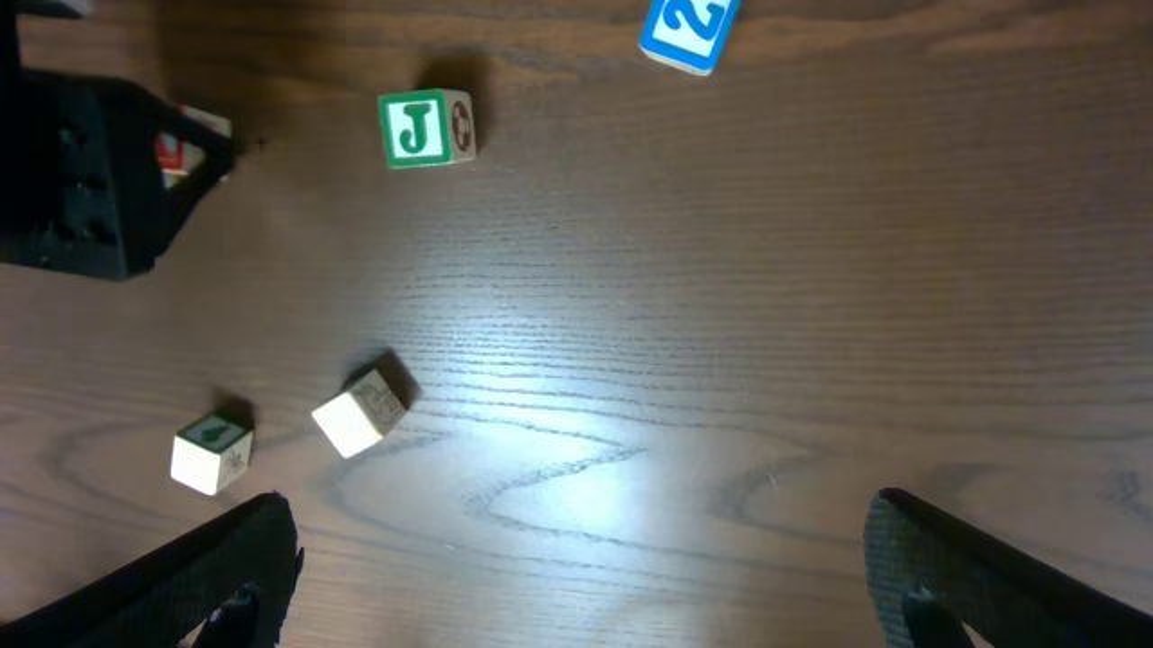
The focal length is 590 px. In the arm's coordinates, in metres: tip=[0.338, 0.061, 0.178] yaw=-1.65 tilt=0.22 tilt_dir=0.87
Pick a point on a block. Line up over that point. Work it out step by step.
Block: pixel (426, 116)
Spot straight below the gripper: (645, 276)
Error right in the picture: about -0.090 m
Error up in the picture: about 0.070 m
Picture right, in the arm's axes = (cos(yaw), sin(yaw)) = (cos(-1.65), sin(-1.65)) = (-0.079, -0.997)
Picture up, in the arm's axes = (-sin(yaw), cos(yaw)) = (0.997, -0.079)
Move = error right * picture right + error up * picture up = -0.090 * (-0.079, -0.997) + 0.070 * (0.997, -0.079) = (0.077, 0.084) m
Goal = tip + move = (0.338, 0.061) + (0.077, 0.084) = (0.415, 0.145) m
Distance to move = sqrt(0.077^2 + 0.084^2) = 0.114 m
Lined up to begin with (within 0.02 m)? 0.114 >= 0.02, so no
